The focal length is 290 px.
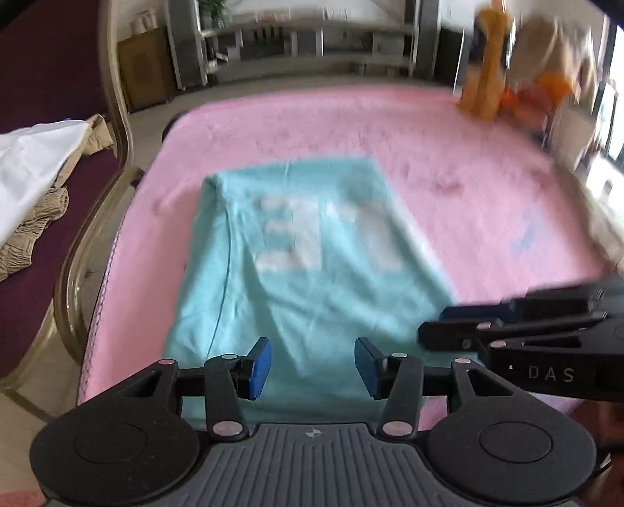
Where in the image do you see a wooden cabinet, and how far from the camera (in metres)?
(144,66), 1.412 metres

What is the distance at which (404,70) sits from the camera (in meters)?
1.945

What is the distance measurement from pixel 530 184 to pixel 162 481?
49.8 centimetres

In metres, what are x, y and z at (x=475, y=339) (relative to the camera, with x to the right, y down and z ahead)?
(0.084, 0.034, 0.133)

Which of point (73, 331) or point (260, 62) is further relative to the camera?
point (260, 62)

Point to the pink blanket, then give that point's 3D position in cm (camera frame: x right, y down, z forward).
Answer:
[487,187], at (22.5, -11.2, 31.9)

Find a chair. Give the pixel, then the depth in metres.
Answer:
[97,202], 0.277 metres

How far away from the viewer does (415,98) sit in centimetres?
51.3

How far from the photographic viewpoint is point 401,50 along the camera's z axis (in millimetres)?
1765

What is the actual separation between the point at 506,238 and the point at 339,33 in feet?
7.921

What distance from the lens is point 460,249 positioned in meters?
0.247

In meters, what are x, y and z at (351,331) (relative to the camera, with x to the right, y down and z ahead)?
(0.025, 0.039, 0.192)

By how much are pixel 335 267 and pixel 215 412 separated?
6.55 inches

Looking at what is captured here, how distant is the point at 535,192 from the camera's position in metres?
0.327

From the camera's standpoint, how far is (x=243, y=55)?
173.7 cm

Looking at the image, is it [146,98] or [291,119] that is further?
[146,98]

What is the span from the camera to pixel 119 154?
0.359m

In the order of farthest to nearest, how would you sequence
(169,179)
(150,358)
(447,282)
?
(169,179) → (447,282) → (150,358)

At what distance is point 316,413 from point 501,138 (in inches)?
22.63

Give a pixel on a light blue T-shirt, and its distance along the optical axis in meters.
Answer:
(304, 269), 0.218 meters

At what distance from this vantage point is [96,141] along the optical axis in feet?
0.940
